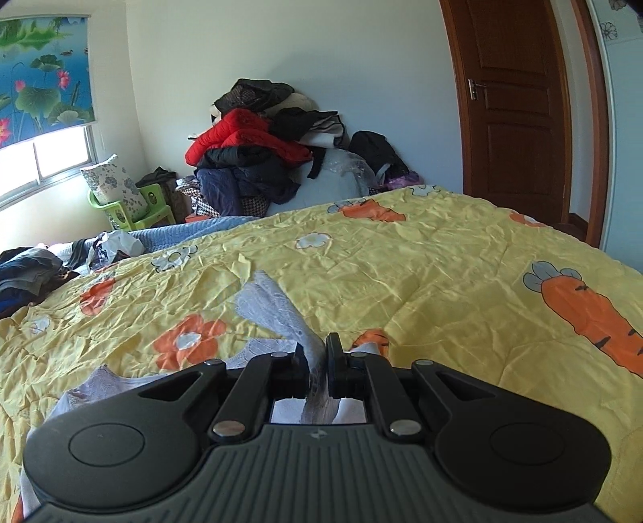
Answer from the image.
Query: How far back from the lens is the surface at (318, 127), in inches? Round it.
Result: Estimated at 63 inches.
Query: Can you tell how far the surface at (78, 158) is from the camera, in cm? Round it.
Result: 171 centimetres.
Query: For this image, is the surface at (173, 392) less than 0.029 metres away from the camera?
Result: No
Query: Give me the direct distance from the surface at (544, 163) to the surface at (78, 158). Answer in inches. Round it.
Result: About 138 inches, straight-line.
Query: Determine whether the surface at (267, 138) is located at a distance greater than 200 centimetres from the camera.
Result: No
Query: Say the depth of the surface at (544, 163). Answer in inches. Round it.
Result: Depth: 63 inches.
